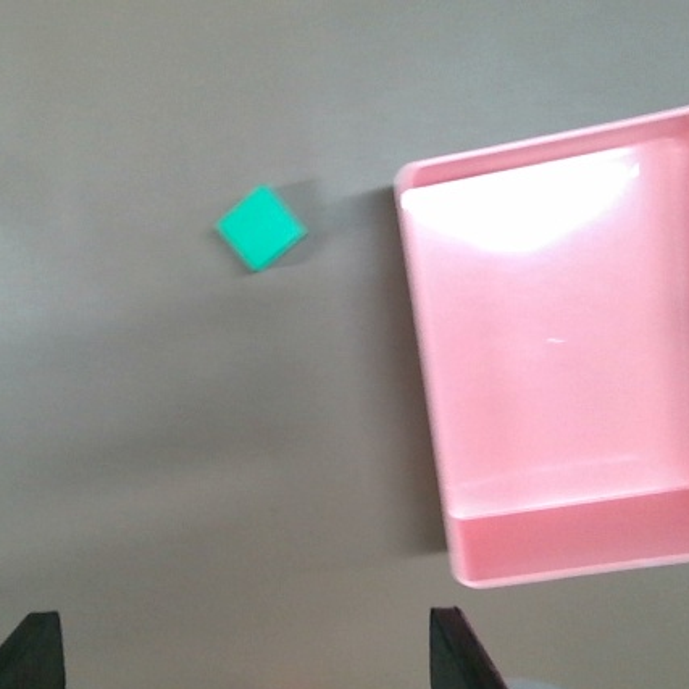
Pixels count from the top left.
Query: in gripper-cam coordinates, is the green cube an up move or a down move?
Result: up
Query: How far does the hand have to reach forward to get level with the green cube? Measure in cm. Leave out the unit.
Result: 33.7
